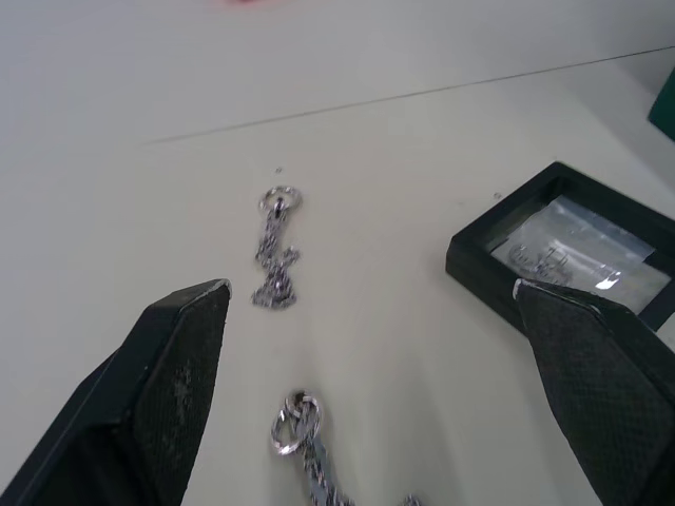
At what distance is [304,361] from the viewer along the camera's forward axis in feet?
0.49

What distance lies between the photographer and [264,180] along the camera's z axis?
21.7cm

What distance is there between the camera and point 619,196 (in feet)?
0.55

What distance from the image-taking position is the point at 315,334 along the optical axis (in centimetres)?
15.7

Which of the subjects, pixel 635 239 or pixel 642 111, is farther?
pixel 642 111

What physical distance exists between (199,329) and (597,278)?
15.4cm

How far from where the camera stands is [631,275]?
0.16 meters

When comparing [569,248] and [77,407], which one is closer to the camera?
[77,407]

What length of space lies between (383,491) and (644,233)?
14.3cm

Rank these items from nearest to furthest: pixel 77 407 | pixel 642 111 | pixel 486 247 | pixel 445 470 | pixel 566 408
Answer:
pixel 77 407, pixel 566 408, pixel 445 470, pixel 486 247, pixel 642 111

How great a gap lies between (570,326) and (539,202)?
120 mm

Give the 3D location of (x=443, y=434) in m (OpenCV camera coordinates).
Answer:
(0.033, 0.057, 0.130)

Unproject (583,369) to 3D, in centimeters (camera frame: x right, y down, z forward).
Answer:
(4.4, 2.1, 7.4)

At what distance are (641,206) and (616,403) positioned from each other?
0.442ft

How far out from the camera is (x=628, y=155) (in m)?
0.20

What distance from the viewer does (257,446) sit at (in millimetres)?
130

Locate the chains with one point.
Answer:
(277, 261)

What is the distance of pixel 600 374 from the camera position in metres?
0.07
